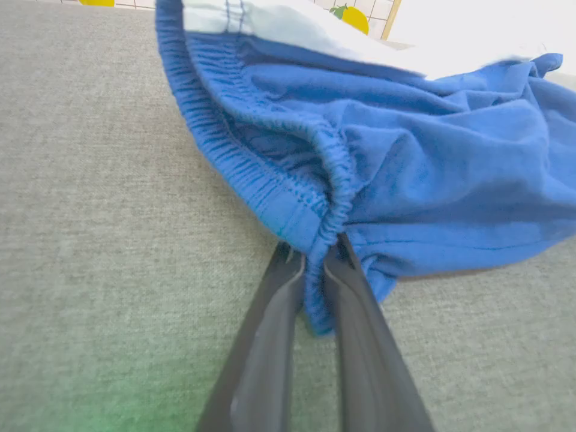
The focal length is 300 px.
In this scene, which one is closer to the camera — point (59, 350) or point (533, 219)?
point (59, 350)

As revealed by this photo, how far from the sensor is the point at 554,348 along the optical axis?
0.10m

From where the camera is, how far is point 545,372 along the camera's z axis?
0.310 ft

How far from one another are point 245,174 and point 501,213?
0.329 feet

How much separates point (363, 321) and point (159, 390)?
56mm

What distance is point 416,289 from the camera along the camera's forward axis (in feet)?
0.34

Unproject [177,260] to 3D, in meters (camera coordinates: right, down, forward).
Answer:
(-0.036, 0.014, 0.097)

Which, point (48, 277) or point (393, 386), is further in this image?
point (48, 277)

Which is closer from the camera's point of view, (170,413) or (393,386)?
(393,386)

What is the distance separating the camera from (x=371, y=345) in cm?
6.1

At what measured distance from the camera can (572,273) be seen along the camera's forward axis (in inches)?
4.74

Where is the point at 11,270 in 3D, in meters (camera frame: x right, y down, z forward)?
(-0.082, 0.016, 0.088)

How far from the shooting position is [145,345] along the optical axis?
0.270 feet

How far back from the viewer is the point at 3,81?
0.14 m

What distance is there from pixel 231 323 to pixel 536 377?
10.3cm

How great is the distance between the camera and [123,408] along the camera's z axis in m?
0.07

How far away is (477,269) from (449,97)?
3.30 inches

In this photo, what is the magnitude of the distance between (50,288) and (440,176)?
128 millimetres

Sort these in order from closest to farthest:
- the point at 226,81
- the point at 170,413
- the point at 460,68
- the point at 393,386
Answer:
the point at 393,386 → the point at 170,413 → the point at 226,81 → the point at 460,68

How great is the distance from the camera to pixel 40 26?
0.18 metres

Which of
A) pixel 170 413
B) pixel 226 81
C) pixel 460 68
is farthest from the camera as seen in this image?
pixel 460 68

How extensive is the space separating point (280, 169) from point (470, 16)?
115.6 cm

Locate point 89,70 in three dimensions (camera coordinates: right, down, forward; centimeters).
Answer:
(-10.4, -7.6, 15.2)
